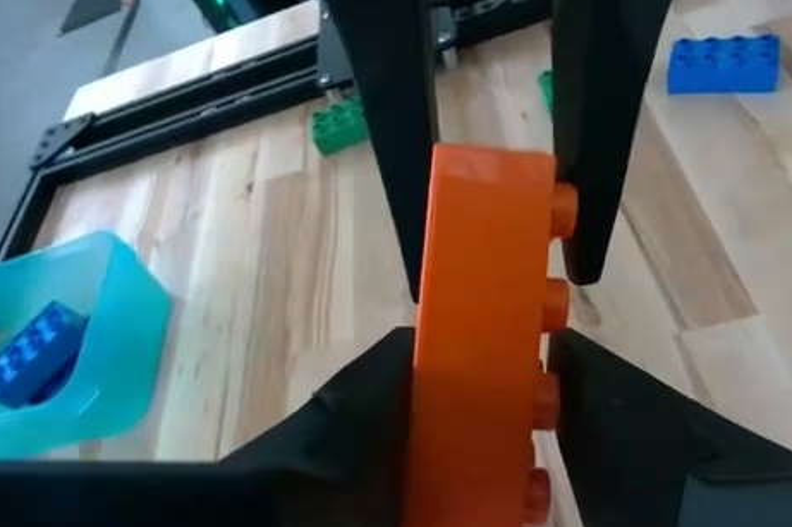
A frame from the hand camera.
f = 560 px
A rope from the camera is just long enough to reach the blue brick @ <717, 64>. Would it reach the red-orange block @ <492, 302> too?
yes
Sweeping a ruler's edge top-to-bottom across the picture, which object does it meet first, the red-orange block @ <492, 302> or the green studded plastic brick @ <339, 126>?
the green studded plastic brick
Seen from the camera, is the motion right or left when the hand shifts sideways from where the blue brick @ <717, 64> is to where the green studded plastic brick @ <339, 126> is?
left
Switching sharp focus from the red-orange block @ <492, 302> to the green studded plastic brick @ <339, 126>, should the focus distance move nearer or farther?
farther
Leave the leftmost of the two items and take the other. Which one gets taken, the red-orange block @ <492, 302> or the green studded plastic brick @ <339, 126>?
the red-orange block
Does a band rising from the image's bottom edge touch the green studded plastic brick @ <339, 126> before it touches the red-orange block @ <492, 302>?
no
